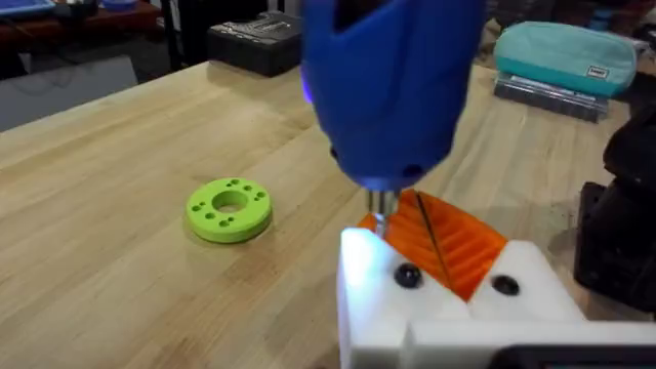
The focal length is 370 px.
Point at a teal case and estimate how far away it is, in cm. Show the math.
Pixel: (577, 57)
Edge pixels: (559, 85), (572, 26)
Size in the image = sqrt((572 - 559)^2 + (85 - 26)^2) = 60 px
Physical size ≈ 11.9 cm
Depth = focal length * physical size / size in the image = 370 * 11.9 / 60 = 73.4 cm
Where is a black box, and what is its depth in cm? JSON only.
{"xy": [256, 45], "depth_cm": 70.0}
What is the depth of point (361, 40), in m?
0.08
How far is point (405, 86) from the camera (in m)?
0.09
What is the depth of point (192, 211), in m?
0.39
